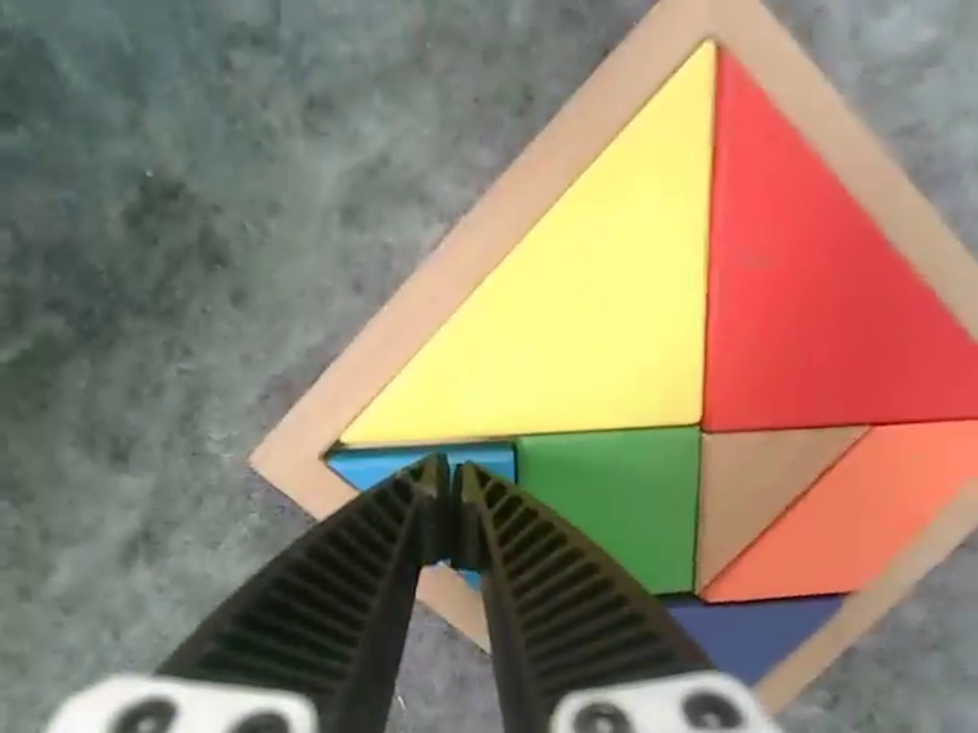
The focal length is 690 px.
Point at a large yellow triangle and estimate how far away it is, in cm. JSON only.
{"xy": [578, 336], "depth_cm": 13.1}
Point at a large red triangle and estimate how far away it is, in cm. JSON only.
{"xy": [827, 335], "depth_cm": 13.4}
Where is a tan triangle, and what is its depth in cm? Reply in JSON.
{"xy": [755, 472], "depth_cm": 13.8}
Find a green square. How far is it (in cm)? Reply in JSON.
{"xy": [622, 484], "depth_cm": 13.7}
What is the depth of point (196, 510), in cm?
14.0
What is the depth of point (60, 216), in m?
0.127
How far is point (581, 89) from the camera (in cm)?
12.4
